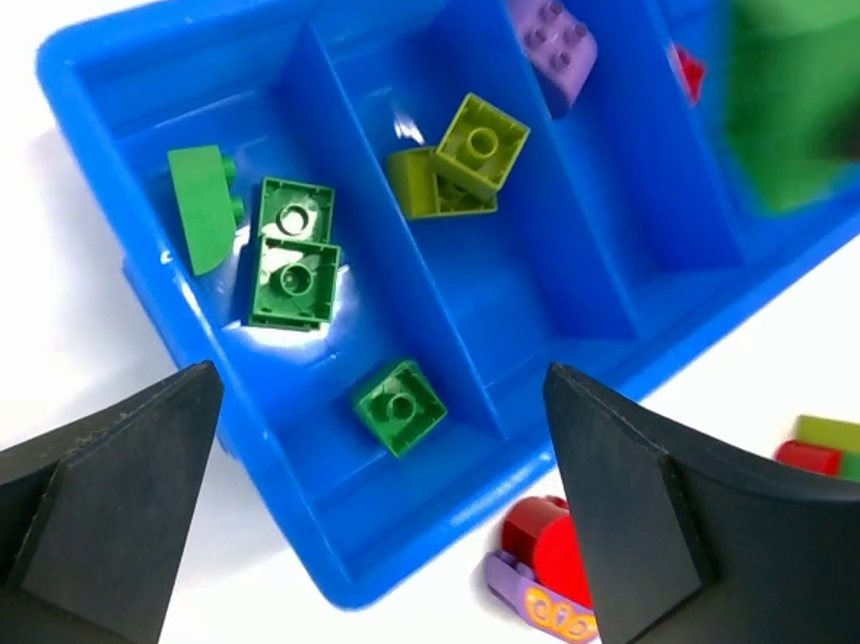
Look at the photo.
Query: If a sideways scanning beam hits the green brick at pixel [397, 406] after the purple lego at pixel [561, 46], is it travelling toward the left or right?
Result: left
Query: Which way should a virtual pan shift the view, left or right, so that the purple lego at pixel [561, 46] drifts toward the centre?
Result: right
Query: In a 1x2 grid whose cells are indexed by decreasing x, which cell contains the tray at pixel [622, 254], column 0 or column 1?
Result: column 0
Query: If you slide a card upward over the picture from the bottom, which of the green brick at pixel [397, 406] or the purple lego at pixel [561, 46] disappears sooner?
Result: the green brick
